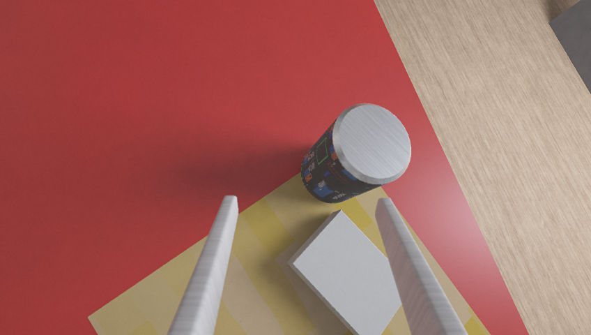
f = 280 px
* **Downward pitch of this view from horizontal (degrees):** 68°
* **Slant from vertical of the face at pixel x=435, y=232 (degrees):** 90°
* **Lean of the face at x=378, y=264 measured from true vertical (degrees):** 90°
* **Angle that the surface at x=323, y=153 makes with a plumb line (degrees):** 0°
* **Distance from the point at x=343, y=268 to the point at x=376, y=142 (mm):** 135mm
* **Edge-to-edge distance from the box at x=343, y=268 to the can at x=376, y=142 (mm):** 10mm
